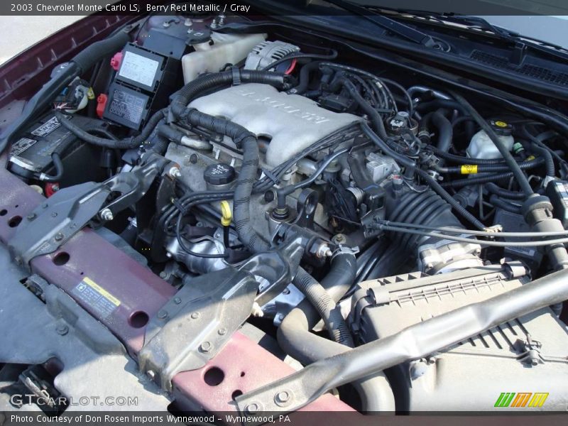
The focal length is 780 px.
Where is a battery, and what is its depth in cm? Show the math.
Pixel: (42, 145)
Edge pixels: (11, 170), (81, 116)
Apparent size = √((81 − 11)² + (170 − 116)²) = 88 px
Real size ≈ 20.4 cm
Depth = focal length × real size / apparent size = 780 × 20.4 / 88 = 180.8 cm
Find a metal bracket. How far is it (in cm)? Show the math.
Pixel: (212, 312)
Edge pixels: (141, 369), (300, 241)
Apparent size = √((300 − 141)² + (369 − 241)²) = 204 px
Real size ≈ 33.8 cm
Depth = focal length × real size / apparent size = 780 × 33.8 / 204 = 129.2 cm
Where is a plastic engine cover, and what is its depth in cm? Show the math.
Pixel: (275, 117)
Edge pixels: (197, 99), (361, 118)
Apparent size = √((361 − 197)² + (118 − 99)²) = 165 px
Real size ≈ 34.6 cm
Depth = focal length × real size / apparent size = 780 × 34.6 / 165 = 163.6 cm
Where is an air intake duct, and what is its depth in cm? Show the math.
Pixel: (430, 216)
Edge pixels: (389, 184), (461, 268)
Apparent size = √((461 − 389)² + (268 − 184)²) = 111 px
Real size ≈ 21.0 cm
Depth = focal length × real size / apparent size = 780 × 21.0 / 111 = 147.6 cm
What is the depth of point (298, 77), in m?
1.94
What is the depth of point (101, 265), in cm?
141.9
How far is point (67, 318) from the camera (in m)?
1.34
